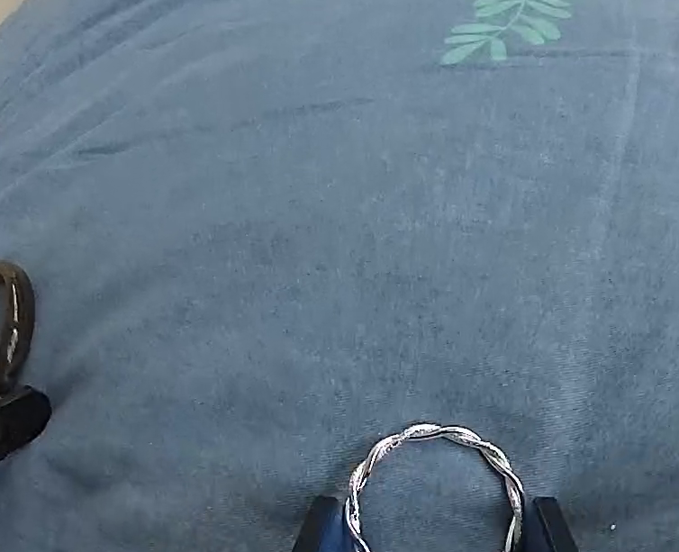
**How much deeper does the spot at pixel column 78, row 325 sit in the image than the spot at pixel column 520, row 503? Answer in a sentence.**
Depth difference is 2.8 inches.

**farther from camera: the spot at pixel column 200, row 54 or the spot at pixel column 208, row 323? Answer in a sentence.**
It's the spot at pixel column 200, row 54.

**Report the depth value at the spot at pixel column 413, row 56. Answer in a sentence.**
Its depth is about 8.1 inches.

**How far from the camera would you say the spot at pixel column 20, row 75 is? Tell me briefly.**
Roughly 15.4 inches from the viewpoint.

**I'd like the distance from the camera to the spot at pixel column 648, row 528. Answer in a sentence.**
That's 3.5 inches.

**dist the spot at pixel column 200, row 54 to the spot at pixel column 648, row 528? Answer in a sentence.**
It's about 10.7 inches.

